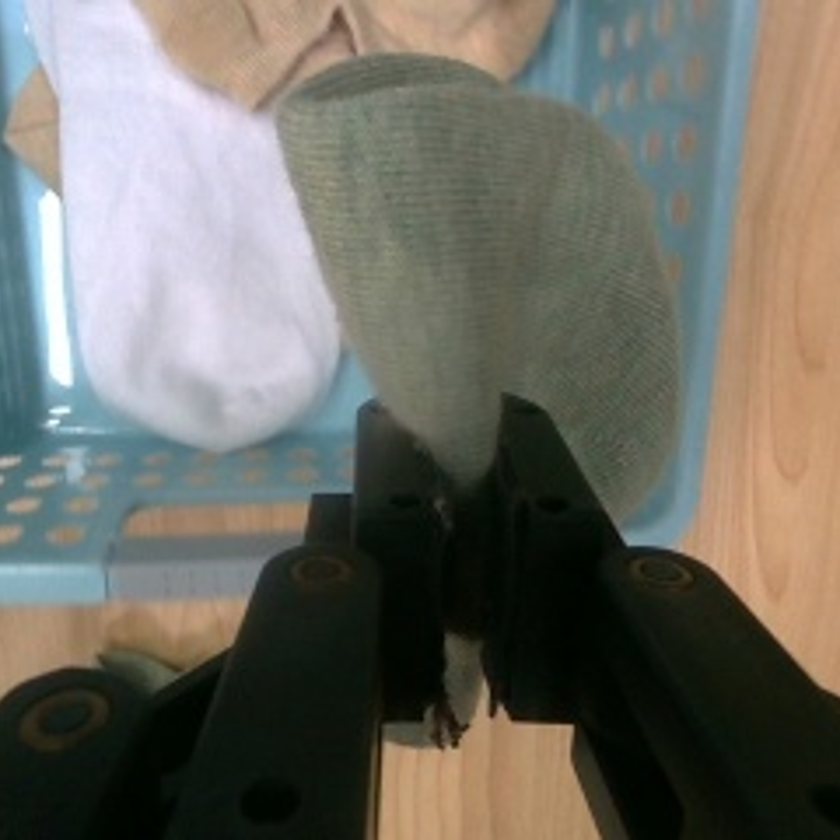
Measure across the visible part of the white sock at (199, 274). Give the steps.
Real size: about 11.0 cm
Opposite edges: (166, 58), (226, 449)
Size in the image = sqrt((226 - 166)^2 + (449 - 58)^2) = 396 px
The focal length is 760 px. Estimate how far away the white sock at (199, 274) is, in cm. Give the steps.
Depth = focal length * real size / size in the image = 760 * 11.0 / 396 = 21.1 cm
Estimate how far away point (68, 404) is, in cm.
24.8
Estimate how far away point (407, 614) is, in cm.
8.0
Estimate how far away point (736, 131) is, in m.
0.17
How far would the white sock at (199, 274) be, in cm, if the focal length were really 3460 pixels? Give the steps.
Depth = focal length * real size / size in the image = 3460 * 11.0 / 396 = 96.1 cm
